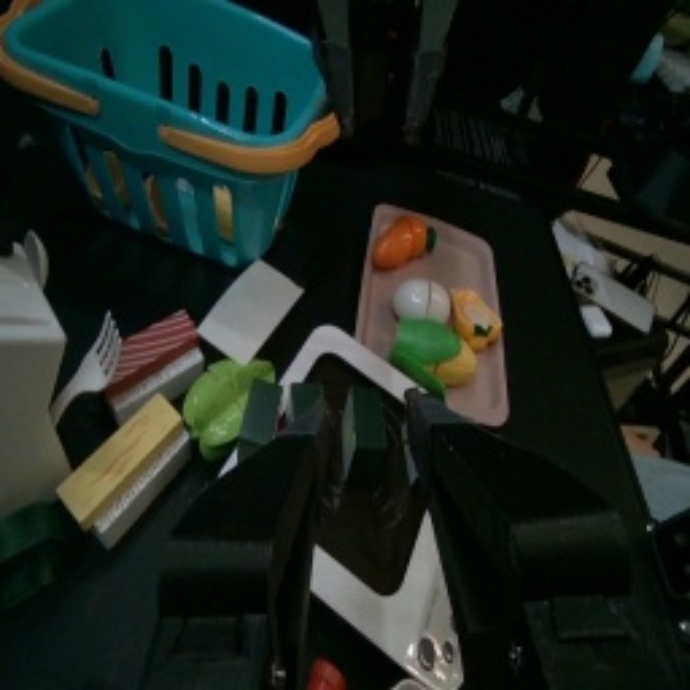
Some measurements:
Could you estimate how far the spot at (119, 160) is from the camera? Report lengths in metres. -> The spot at (119, 160) sits about 0.365m away.
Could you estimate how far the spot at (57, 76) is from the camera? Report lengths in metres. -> The spot at (57, 76) sits about 0.319m away.
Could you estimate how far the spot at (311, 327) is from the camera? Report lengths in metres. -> The spot at (311, 327) sits about 0.394m away.
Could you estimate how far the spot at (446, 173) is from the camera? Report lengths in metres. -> The spot at (446, 173) sits about 0.584m away.
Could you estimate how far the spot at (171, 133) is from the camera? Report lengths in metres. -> The spot at (171, 133) sits about 0.317m away.
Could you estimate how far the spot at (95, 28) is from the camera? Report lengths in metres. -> The spot at (95, 28) sits about 0.415m away.
